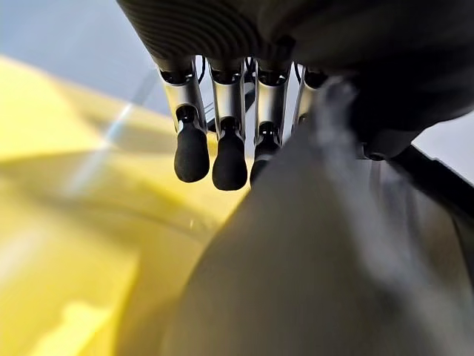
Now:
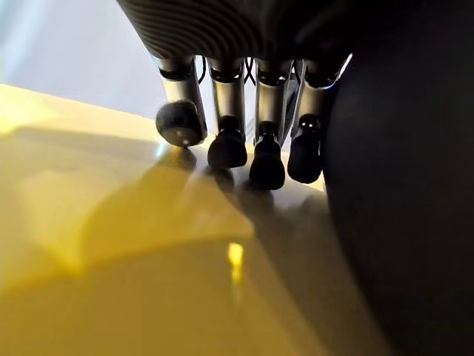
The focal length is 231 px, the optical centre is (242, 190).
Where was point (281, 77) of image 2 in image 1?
on the gripper
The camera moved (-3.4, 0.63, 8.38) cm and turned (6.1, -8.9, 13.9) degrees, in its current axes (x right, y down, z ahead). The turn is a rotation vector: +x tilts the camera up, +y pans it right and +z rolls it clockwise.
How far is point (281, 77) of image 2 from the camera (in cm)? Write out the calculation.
In image 1: it moves with the camera, so can't triangulate
Depth ≈ 9.6 cm
